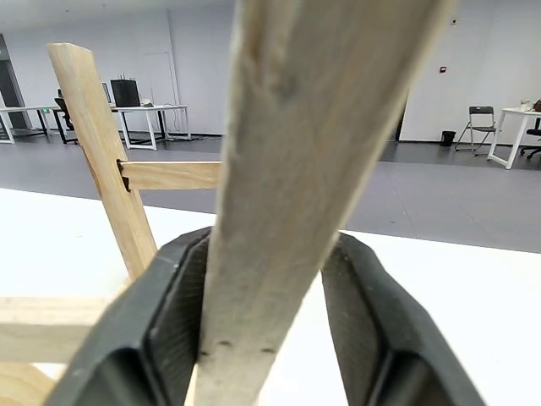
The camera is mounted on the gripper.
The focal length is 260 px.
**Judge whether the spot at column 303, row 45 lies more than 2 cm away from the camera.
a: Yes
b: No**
a: Yes

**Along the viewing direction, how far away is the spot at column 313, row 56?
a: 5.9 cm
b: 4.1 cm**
b: 4.1 cm

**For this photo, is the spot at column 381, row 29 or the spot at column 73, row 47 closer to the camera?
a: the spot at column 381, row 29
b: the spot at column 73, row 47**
a: the spot at column 381, row 29

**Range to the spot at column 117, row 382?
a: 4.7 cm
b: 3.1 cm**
a: 4.7 cm

